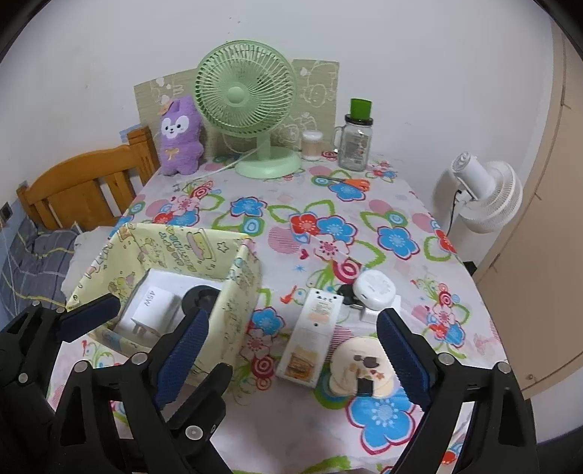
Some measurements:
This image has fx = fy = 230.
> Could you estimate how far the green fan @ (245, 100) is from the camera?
Estimated at 36.8 centimeters.
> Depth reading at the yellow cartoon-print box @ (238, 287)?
Approximately 20.5 centimeters.
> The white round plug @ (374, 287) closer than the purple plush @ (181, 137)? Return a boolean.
True
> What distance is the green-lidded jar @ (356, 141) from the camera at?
It's roughly 51.1 centimeters from the lens.
